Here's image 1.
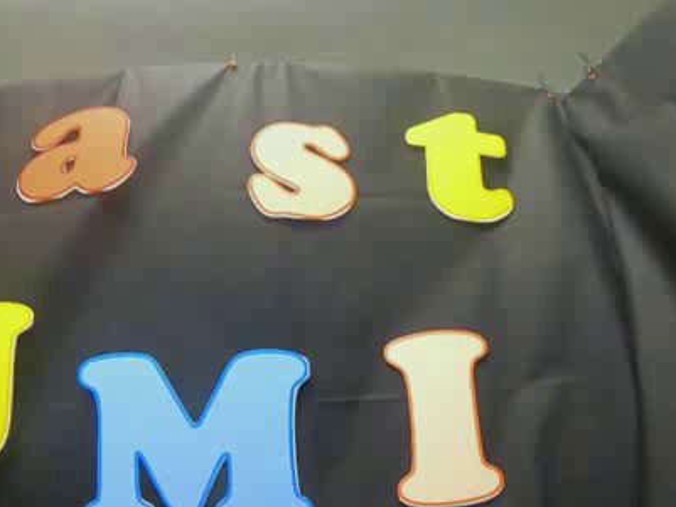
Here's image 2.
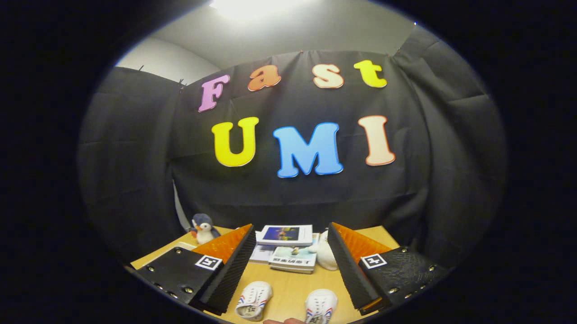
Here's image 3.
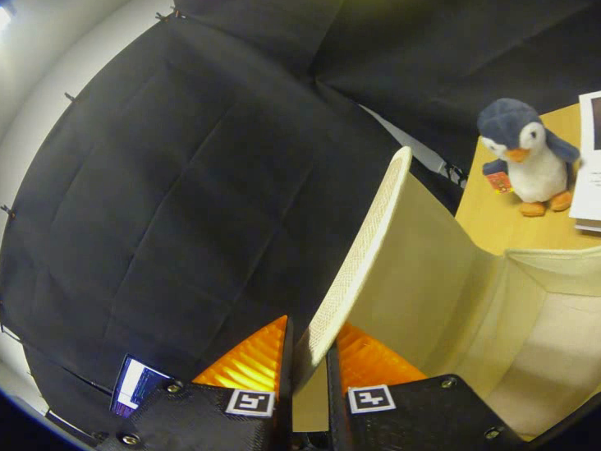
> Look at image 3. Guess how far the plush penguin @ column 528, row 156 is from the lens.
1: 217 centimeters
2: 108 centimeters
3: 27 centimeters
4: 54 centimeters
3
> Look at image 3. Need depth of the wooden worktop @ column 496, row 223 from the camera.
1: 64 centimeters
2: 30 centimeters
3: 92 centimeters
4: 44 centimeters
4
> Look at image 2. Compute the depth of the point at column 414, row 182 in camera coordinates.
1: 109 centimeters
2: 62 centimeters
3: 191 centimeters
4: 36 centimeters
2
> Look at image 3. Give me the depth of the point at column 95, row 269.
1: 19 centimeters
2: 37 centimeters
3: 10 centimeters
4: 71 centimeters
4
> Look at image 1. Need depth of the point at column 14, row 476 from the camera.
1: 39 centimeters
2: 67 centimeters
2
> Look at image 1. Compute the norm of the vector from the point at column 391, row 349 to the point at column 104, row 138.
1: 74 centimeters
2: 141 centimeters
1
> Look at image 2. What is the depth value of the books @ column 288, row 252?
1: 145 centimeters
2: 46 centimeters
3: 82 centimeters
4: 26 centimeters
2
